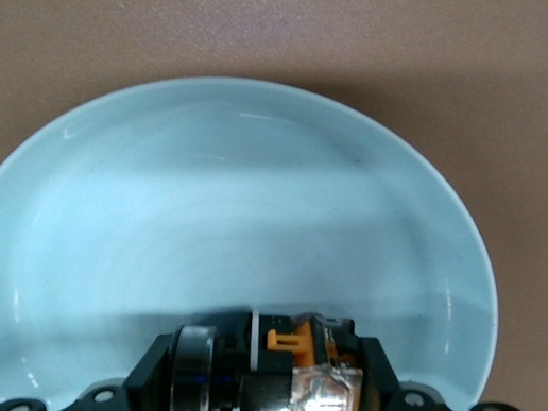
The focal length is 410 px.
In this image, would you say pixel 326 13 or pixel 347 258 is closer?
pixel 326 13

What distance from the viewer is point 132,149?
0.13 meters

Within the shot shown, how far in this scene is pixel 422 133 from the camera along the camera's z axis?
0.13 m

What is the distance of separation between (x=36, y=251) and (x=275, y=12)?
0.370ft

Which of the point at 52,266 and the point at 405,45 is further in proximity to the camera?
the point at 52,266

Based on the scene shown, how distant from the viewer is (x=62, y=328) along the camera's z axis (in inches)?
6.20

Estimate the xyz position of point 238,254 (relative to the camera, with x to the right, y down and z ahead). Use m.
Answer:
(-0.012, 0.017, 0.146)

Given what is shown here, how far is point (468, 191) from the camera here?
139mm

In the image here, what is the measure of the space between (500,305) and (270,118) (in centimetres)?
11.4

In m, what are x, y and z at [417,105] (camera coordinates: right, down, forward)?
(0.047, -0.032, 0.130)

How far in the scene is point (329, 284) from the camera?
0.15 metres

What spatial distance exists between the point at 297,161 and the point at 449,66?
57 mm

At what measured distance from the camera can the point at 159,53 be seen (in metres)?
0.13

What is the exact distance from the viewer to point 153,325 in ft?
0.51

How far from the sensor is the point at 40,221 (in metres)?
0.14

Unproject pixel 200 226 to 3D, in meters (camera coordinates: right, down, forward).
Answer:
(-0.025, 0.007, 0.143)

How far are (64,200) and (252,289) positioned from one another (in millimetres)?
70

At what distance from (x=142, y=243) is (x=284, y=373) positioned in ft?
0.21

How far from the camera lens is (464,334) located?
0.14m

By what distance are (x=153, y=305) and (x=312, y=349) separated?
6.1 cm

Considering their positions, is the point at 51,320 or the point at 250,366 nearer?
the point at 250,366
